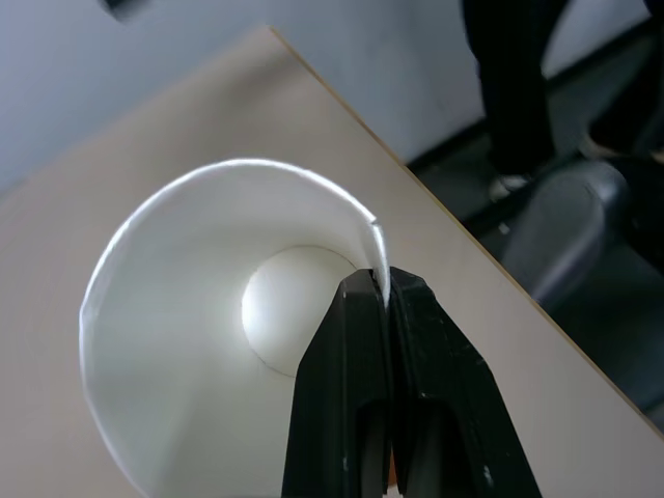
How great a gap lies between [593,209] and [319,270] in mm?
355

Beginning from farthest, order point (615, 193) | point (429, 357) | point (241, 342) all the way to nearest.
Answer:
point (615, 193) → point (241, 342) → point (429, 357)

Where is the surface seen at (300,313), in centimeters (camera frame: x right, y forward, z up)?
(-1.1, 14.5, -2.2)

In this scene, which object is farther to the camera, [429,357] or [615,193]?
[615,193]

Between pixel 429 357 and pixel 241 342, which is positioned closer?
pixel 429 357

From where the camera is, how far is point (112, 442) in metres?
0.08

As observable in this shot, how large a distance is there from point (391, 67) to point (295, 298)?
0.85 m

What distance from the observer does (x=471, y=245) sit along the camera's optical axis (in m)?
0.31

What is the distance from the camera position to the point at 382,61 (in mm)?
859

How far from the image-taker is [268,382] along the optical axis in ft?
0.46

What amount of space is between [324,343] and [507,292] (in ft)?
0.83

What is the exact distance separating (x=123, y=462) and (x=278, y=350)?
0.07m

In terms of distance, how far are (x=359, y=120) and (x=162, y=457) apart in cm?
37.2

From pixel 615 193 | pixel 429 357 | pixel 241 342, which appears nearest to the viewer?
pixel 429 357

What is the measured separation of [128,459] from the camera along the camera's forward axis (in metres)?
0.08

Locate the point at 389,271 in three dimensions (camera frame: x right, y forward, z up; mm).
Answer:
(11, 81, -4)

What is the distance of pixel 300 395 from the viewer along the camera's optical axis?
0.06 meters

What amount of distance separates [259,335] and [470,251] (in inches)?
8.31

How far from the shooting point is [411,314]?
0.232ft

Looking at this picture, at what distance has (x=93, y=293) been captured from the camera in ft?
0.28

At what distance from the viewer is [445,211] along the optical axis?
0.34 m

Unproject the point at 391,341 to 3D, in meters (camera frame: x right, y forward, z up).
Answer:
(0.010, 0.071, -0.016)
